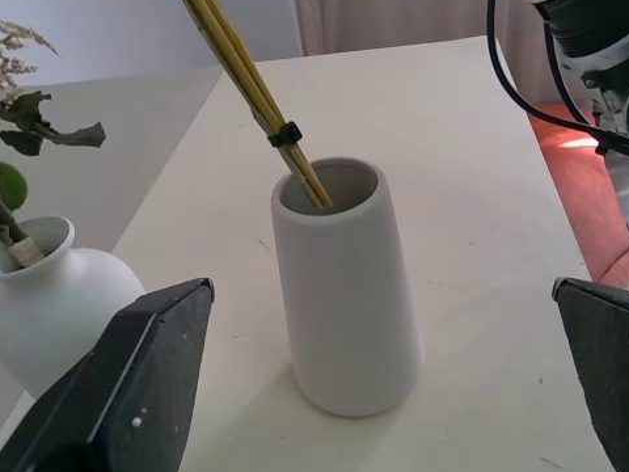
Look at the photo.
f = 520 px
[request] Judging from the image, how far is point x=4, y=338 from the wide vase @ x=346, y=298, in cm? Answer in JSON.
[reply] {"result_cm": 17.8}
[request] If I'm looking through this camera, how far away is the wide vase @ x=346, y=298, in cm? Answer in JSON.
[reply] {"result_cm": 26.0}
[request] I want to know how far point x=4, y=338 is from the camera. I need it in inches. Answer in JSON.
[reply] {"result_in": 10.6}
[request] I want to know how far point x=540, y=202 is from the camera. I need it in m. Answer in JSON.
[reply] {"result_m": 0.424}
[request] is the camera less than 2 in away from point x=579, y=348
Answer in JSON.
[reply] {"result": false}
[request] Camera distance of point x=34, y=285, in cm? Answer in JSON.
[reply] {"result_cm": 25.8}
